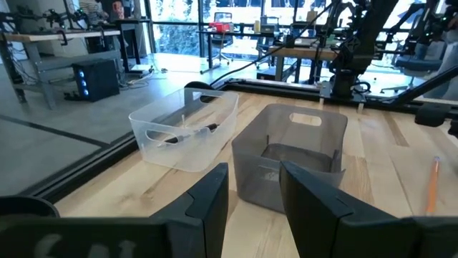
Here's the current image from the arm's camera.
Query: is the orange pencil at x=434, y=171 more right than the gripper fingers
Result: Yes
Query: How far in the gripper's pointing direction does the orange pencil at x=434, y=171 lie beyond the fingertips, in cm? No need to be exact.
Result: 25
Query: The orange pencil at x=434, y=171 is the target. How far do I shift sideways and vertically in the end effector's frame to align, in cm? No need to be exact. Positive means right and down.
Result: 33, 14
